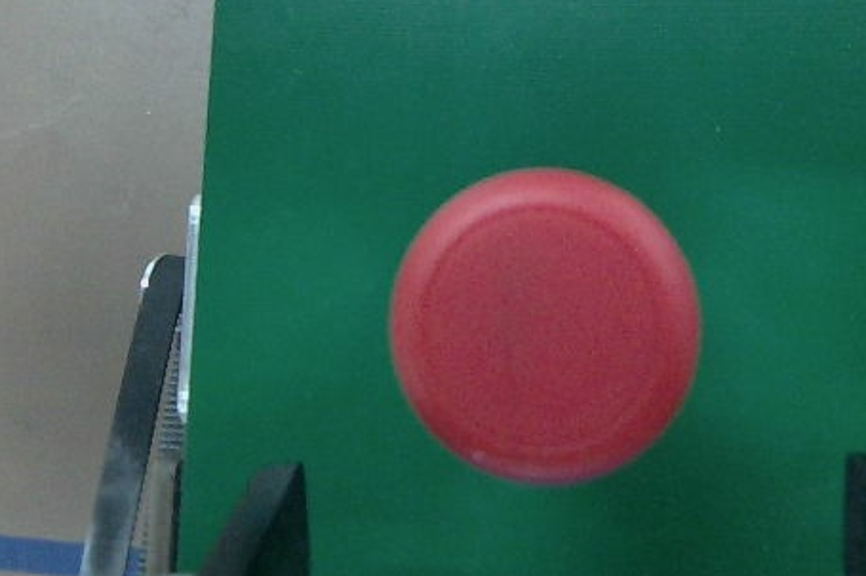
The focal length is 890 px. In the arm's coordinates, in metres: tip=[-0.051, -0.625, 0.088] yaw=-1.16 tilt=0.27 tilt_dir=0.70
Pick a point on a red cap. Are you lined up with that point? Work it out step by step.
Red cap: at (545, 303)
Where the gripper would land: (569, 478)
Gap right in the image: about -0.003 m
Gap up in the image: about 0.032 m
Image right, in the arm's axes = (cos(yaw), sin(yaw)) = (cos(-1.16), sin(-1.16)) = (0.399, -0.917)
Image up, in the arm's axes = (-sin(yaw), cos(yaw)) = (0.917, 0.399)
Move = gap right * image right + gap up * image up = -0.003 * (0.399, -0.917) + 0.032 * (0.917, 0.399) = (0.028, 0.016) m
Target = tip + move = (-0.051, -0.625) + (0.028, 0.016) = (-0.023, -0.609) m
Length of the move = sqrt(0.028^2 + 0.016^2) = 0.032 m
Lined up (within 0.02 m)? 0.032 >= 0.02, so no
